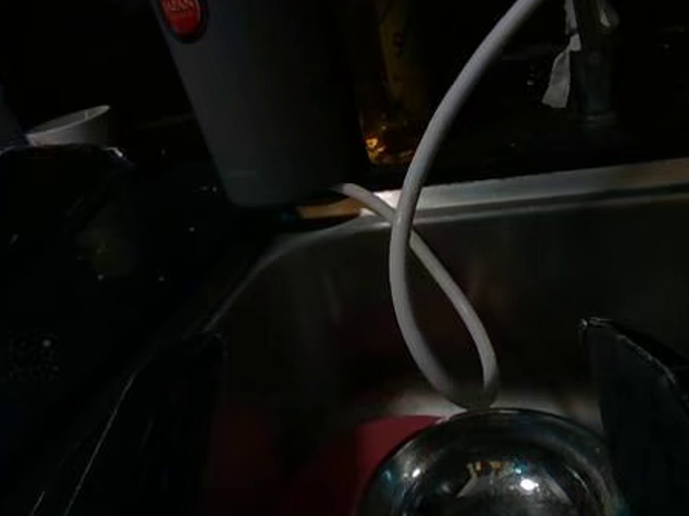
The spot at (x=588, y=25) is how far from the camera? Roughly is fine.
38 centimeters
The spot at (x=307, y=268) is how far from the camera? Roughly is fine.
41 centimeters
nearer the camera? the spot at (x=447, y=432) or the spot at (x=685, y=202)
The spot at (x=685, y=202)
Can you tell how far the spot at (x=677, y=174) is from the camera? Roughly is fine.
34 centimeters
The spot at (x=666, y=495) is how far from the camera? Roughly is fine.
8 centimeters
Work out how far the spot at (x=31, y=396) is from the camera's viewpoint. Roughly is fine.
26 centimeters
